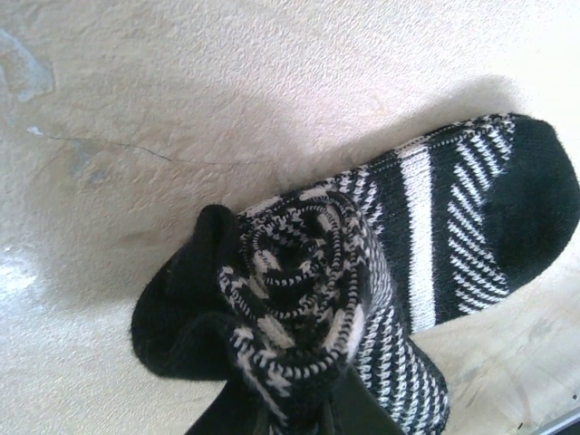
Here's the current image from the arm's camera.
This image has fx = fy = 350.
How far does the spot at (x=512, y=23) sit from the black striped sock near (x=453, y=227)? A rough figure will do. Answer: 70 mm
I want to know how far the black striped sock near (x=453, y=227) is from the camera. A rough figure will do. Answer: 119 mm
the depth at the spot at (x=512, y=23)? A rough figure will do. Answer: 115 mm
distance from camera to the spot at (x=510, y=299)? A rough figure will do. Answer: 185 mm
